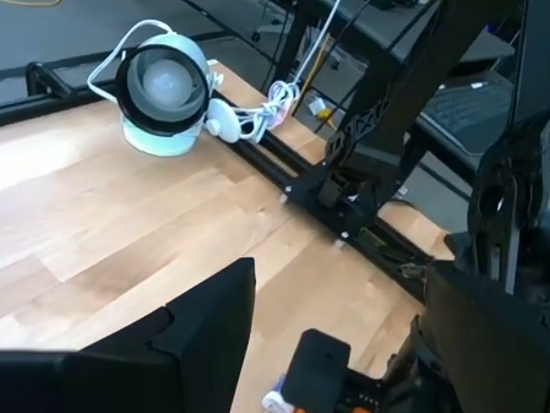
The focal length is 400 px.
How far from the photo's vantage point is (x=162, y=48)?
487 mm

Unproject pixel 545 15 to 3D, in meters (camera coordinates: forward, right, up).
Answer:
(0.241, 0.174, 0.123)

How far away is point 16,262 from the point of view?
1.373 ft

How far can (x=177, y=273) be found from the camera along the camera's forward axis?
466 mm

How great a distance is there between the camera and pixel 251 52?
300.0 centimetres

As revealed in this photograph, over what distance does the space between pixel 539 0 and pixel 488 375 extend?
27.8 cm

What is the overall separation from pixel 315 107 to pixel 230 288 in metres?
2.639

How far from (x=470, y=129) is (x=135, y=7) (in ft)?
9.476

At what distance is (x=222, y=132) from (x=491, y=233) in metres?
0.450

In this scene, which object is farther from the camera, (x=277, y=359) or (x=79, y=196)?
(x=79, y=196)

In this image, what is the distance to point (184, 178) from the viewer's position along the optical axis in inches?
22.70

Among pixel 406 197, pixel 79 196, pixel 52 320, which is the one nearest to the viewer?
pixel 52 320

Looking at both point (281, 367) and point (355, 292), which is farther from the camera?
point (355, 292)

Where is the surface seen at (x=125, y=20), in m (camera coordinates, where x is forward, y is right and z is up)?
(2.797, -1.029, 1.288)

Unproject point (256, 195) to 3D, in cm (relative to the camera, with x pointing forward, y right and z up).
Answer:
(59.8, -2.6, 1.6)

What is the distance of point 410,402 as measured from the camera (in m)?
0.253

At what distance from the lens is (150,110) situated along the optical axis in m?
0.510

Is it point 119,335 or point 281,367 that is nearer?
point 119,335

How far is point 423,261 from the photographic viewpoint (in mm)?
526

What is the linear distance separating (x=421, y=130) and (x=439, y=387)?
2.176ft

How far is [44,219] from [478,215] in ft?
1.464

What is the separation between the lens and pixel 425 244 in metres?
0.638

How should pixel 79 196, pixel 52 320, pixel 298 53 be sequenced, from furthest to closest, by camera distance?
pixel 298 53
pixel 79 196
pixel 52 320
